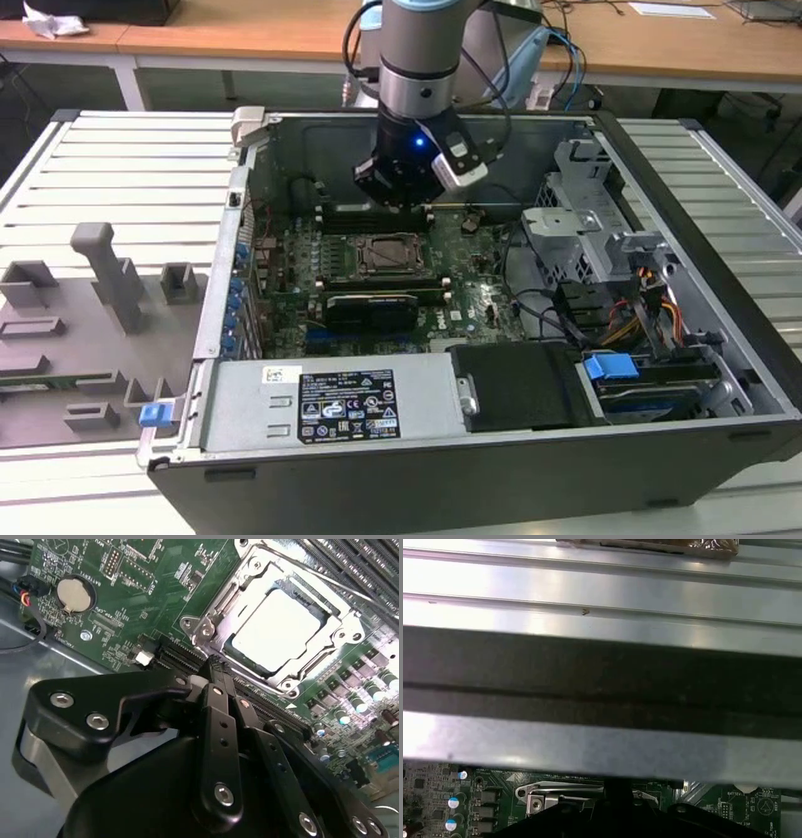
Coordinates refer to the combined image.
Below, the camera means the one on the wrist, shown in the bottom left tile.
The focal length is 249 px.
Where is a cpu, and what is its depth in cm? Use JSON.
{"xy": [274, 629], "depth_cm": 15.0}
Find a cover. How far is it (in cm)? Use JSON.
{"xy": [342, 633], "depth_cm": 15.2}
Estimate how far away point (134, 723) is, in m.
0.096
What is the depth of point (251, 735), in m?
0.098
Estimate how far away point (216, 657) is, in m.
0.158
